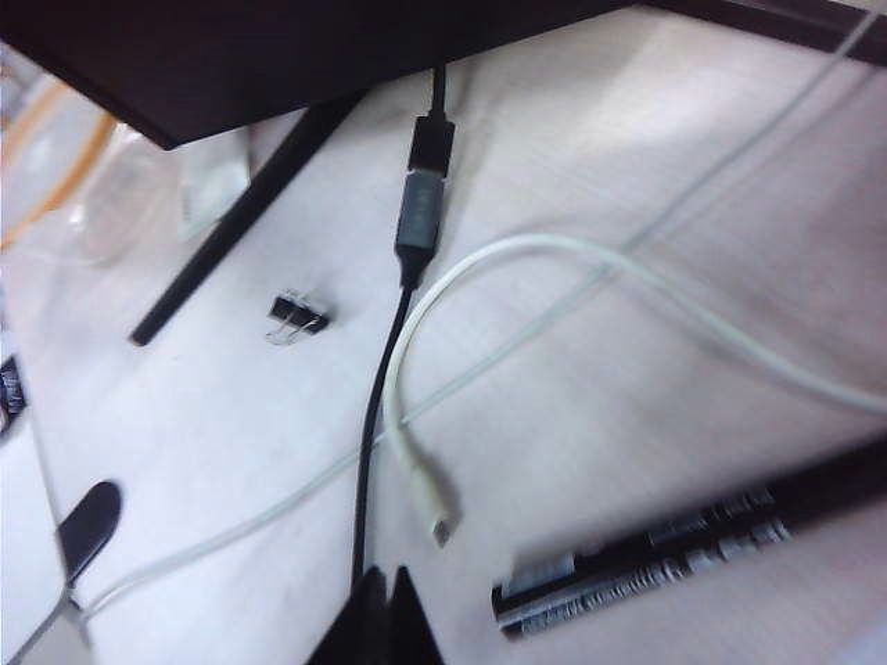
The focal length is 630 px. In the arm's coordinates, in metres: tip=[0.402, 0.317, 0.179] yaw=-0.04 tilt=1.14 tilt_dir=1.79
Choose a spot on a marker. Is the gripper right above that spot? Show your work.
Marker: pixel (685, 543)
Where the gripper would land: (638, 643)
Offset right in the picture ~ 0.022 m
Offset up in the picture ~ 0.025 m
Picture right, in the arm's axes = (cos(yaw), sin(yaw)) = (cos(-0.04), sin(-0.04)) = (0.999, -0.040)
Picture up, in the arm's axes = (-sin(yaw), cos(yaw)) = (0.040, 0.999)
Move = offset right * picture right + offset up * picture up = 0.022 * (0.999, -0.040) + 0.025 * (0.040, 0.999) = (0.023, 0.024) m
Goal = tip + move = (0.402, 0.317) + (0.023, 0.024) = (0.425, 0.341) m
Length of the move = sqrt(0.023**2 + 0.024**2) = 0.033 m
Lined up (within 0.02 m)? 0.033 >= 0.02, so no
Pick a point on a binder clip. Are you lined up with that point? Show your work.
Binder clip: pixel (300, 317)
Where the gripper would land: (638, 643)
Offset right in the picture ~ -0.146 m
Offset up in the picture ~ 0.147 m
Picture right, in the arm's axes = (cos(yaw), sin(yaw)) = (cos(-0.04), sin(-0.04)) = (0.999, -0.040)
Picture up, in the arm's axes = (-sin(yaw), cos(yaw)) = (0.040, 0.999)
Move = offset right * picture right + offset up * picture up = -0.146 * (0.999, -0.040) + 0.147 * (0.040, 0.999) = (-0.140, 0.153) m
Goal = tip + move = (0.402, 0.317) + (-0.140, 0.153) = (0.262, 0.470) m
Length of the move = sqrt((-0.140)**2 + 0.153**2) = 0.207 m
Lined up (within 0.02 m)? 0.207 >= 0.02, so no
